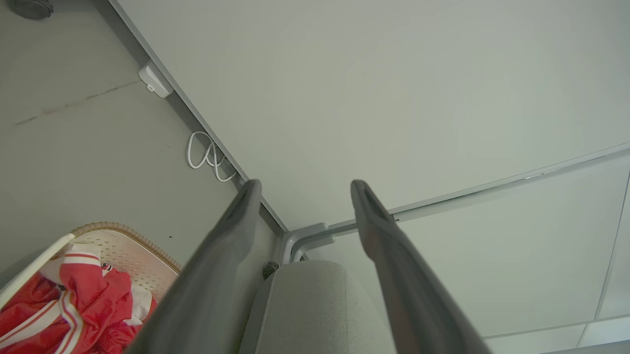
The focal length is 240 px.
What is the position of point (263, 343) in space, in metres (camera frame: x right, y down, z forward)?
(-0.123, 0.416, 0.558)

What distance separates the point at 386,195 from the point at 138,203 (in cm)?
71.6

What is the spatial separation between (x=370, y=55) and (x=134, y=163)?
2.051 feet

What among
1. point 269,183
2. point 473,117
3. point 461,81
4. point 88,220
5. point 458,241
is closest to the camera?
point 88,220

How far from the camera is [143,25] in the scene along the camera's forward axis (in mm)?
583

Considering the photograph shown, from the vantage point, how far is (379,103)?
2.143ft

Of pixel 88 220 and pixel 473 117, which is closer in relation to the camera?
pixel 88 220

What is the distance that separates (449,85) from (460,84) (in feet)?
0.088

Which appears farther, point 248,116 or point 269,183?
point 269,183

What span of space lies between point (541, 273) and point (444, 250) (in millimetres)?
455

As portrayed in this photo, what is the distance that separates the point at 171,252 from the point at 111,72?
1.542 feet

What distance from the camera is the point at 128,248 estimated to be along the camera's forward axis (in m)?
0.374

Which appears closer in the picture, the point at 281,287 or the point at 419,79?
the point at 419,79

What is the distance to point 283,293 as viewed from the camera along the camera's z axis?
2.144 feet

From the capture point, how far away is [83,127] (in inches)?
18.75

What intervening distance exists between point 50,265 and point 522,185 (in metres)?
1.108

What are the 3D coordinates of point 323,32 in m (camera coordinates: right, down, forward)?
(0.020, -0.326, 0.567)

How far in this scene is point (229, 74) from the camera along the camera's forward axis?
63.8 cm

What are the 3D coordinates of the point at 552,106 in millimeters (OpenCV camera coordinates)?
(633, -166, 612)

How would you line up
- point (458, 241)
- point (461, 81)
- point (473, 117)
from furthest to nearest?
point (458, 241), point (473, 117), point (461, 81)

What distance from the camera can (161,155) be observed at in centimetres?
63.4

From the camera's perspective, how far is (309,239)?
0.994m

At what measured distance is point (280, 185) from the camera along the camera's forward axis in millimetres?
847
